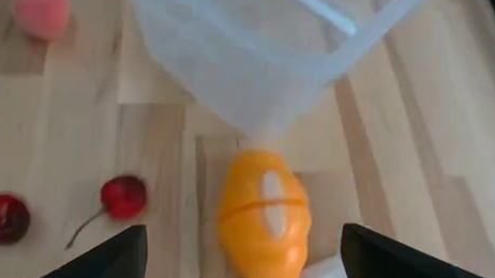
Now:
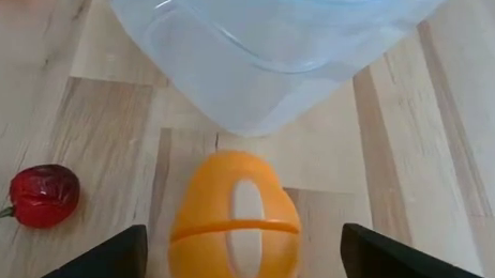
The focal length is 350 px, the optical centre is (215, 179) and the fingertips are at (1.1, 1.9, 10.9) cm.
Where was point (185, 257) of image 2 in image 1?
[235, 228]
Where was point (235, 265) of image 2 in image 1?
[269, 230]
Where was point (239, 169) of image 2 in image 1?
[263, 165]
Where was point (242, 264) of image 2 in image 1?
[274, 229]
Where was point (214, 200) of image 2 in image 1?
[249, 188]
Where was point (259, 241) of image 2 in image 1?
[283, 212]
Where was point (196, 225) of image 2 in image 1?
[239, 206]
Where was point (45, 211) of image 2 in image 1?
[129, 208]
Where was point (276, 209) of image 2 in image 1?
[291, 189]
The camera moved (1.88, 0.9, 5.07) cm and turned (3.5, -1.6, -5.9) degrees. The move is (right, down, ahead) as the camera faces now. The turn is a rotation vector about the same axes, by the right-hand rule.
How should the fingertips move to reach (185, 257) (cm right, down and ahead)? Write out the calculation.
In image 1: (235, 228)
Lens distortion: small
Without the rotation = (235, 228) rotated by (-3.5, 1.6, 5.9) degrees = (239, 252)
Shift in x = 239 - 185 = 54 px
Pixels from centre = 239 - 215 = 24 px
Depth = (focal length * move right - pixels from centre * move ahead) / shift = (350 * 1.88 - 24 * 5.07) / 54 = (658 - 121.68) / 54 = 536.32 / 54 = 9.9 cm
Right of the camera = (x - centre x) * depth / focal length = (185 - 215) * 9.9 / 350 = -0.8 cm
Down from the camera = (y - centre y) * depth / focal length = (257 - 179) * 9.9 / 350 = 2.2 cm
From the fingertips = (right, down, depth) - fingertips = (-0.8, 2.2, 9.9) - (1.1, 1.9, 10.9) = (-1.9, 0.3, -1.0) cm
Is that point where the fingertips would close? yes
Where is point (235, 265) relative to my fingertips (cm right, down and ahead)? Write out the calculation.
In image 1: (269, 230)
Lens distortion: small
Without the rotation = (269, 230) rotated by (-3.5, 1.6, 5.9) degrees = (273, 258)
Shift in x = 273 - 235 = 38 px
Pixels from centre = 273 - 215 = 58 px
Depth = (focal length * move right - pixels from centre * move ahead) / shift = (350 * 1.88 - 58 * 5.07) / 38 = (658 - 294.06) / 38 = 363.94 / 38 = 9.6 cm
Right of the camera = (x - centre x) * depth / focal length = (235 - 215) * 9.6 / 350 = 0.5 cm
Down from the camera = (y - centre y) * depth / focal length = (265 - 179) * 9.6 / 350 = 2.4 cm
From the fingertips = (right, down, depth) - fingertips = (0.5, 2.4, 9.6) - (1.1, 1.9, 10.9) = (-0.6, 0.5, -1.3) cm
Is that point where the fingertips would close? yes
